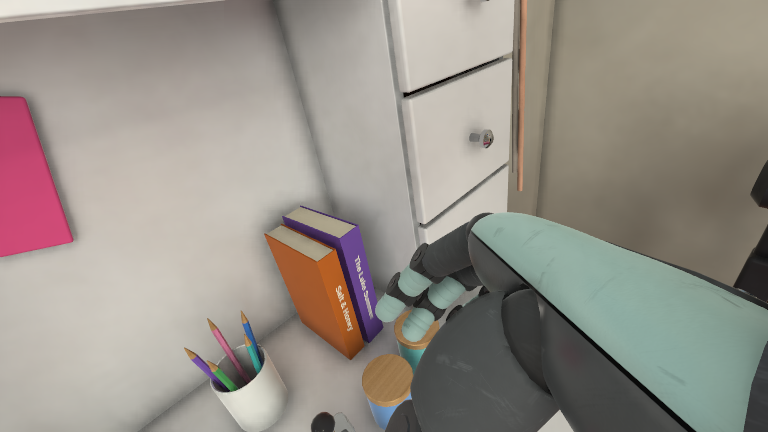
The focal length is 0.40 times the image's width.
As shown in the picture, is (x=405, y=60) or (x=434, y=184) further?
(x=434, y=184)

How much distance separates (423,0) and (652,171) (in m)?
1.164

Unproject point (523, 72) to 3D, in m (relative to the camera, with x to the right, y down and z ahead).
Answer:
(0.225, -0.231, 0.521)

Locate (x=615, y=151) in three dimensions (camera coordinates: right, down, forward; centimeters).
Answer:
(82.2, -22.9, 114.9)

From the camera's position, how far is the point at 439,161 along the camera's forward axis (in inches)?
16.81

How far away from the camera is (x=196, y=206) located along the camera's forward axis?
0.439 meters

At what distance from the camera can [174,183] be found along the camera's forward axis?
0.413m

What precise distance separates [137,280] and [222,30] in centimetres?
33.4

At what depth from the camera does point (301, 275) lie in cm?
46.5

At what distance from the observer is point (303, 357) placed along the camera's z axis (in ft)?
1.716

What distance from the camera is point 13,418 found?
0.363 m

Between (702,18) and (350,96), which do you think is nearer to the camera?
(350,96)

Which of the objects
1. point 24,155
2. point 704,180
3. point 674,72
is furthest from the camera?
point 704,180

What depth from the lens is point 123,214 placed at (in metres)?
0.384

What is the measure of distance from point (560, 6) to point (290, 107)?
1060mm

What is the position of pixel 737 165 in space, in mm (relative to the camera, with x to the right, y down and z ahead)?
(1036, -148, 948)

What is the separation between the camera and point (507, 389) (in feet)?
0.219

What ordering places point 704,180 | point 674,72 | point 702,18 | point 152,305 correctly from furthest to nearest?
point 704,180 > point 674,72 > point 702,18 > point 152,305

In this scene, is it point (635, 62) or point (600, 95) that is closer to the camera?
point (635, 62)

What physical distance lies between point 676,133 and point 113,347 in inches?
57.36

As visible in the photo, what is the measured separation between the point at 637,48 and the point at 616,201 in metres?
0.526

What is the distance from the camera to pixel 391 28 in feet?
1.089

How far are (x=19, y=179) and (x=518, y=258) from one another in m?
0.453
